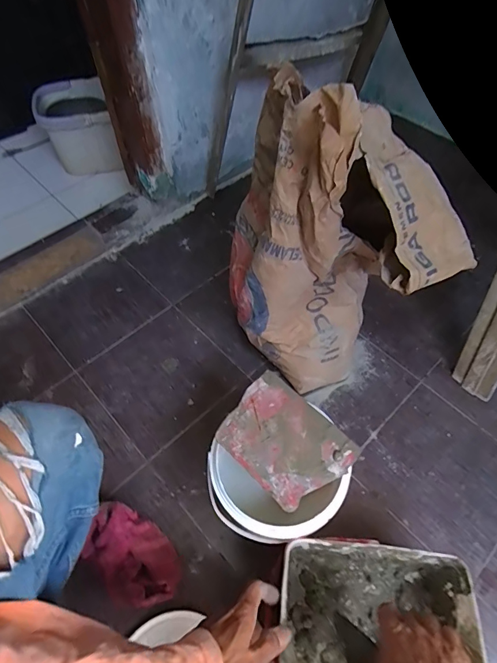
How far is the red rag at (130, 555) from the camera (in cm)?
59.4
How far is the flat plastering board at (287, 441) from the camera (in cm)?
53.9
